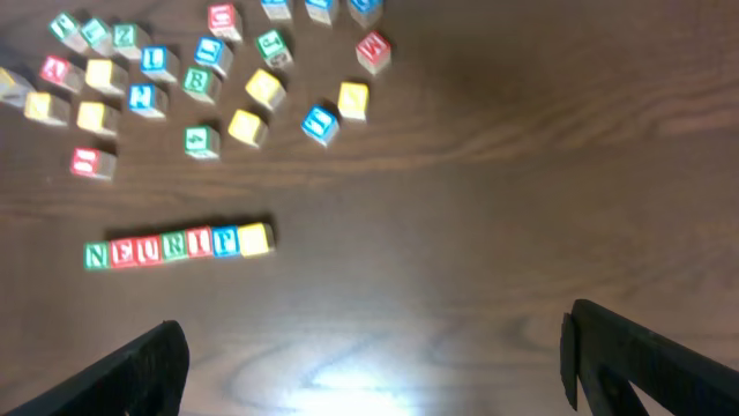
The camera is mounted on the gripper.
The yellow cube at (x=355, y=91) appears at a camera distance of 42.4 cm.
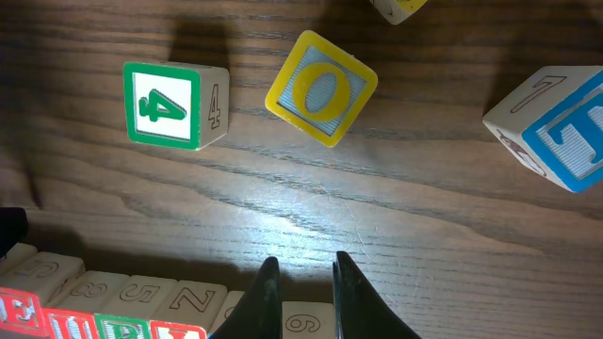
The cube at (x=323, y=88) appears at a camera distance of 10.2 cm.
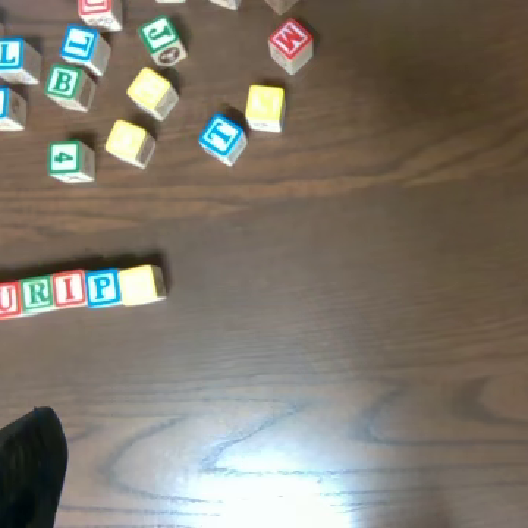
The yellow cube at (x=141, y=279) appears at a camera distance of 41.2 cm.
